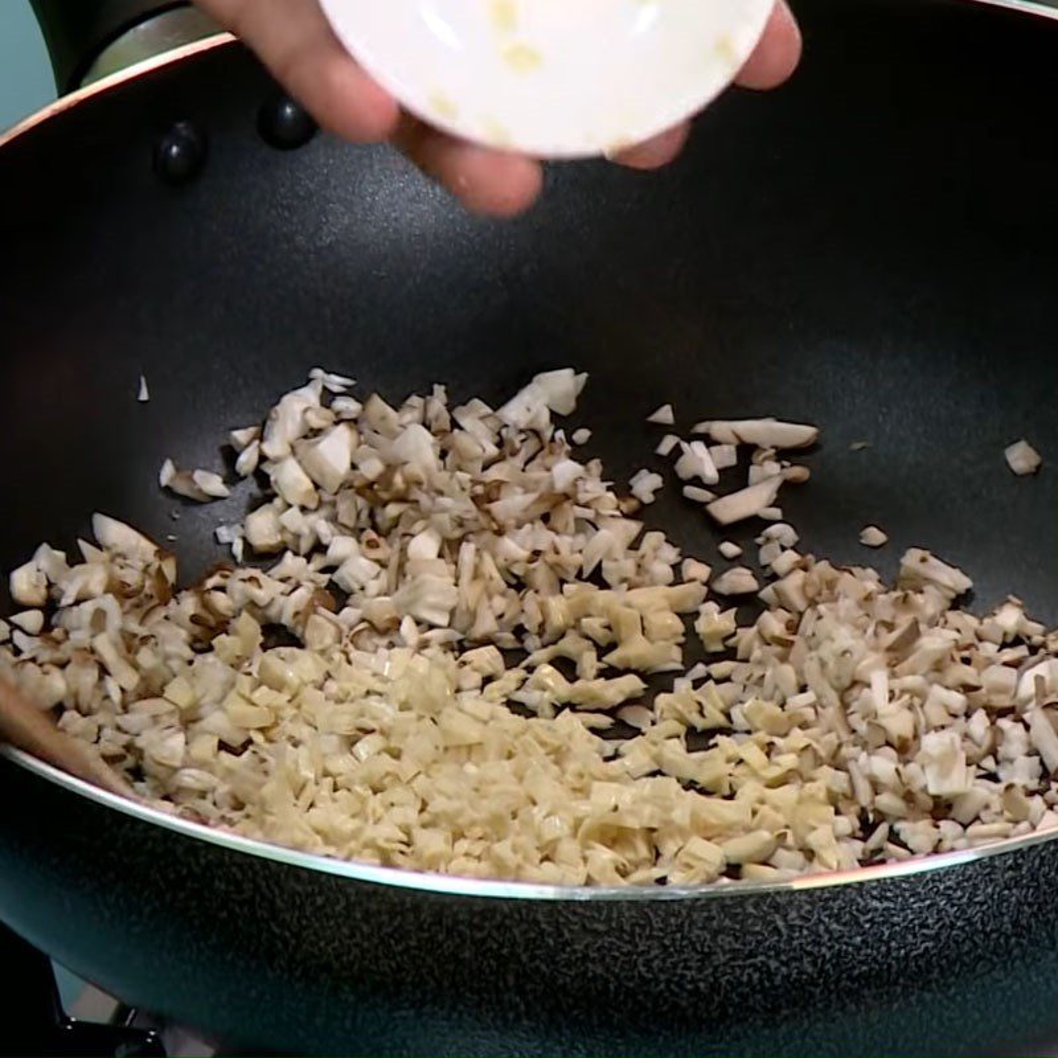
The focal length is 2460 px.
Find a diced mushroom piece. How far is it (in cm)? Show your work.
Location: (761, 433)
Edges: (694, 429), (817, 437)
Apparent size = √((817 - 694)² + (437 - 429)²) = 123 px
Actual size ≈ 2.7 cm
Depth = focal length · actual size / apparent size = 2460 · 2.7 / 123 = 54.0 cm
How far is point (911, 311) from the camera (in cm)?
53.9
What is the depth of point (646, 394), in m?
0.55
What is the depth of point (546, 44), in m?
0.39
